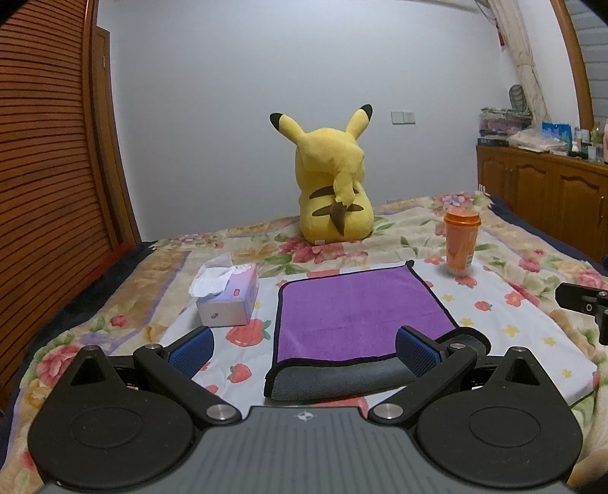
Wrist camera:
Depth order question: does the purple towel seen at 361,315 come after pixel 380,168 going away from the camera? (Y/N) N
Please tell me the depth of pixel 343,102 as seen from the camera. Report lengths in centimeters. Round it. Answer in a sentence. Pixel 343,102 sits 158 cm from the camera.
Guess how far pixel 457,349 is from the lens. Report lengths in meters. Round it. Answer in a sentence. The camera sees pixel 457,349 at a depth of 0.09 m.
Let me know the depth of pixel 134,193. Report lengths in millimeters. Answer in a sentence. The z-distance from the camera to pixel 134,193 is 1727 mm.
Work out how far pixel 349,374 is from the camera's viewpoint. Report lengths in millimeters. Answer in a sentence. Pixel 349,374 lies at roughly 327 mm from the camera.
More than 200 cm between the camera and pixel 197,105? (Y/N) N
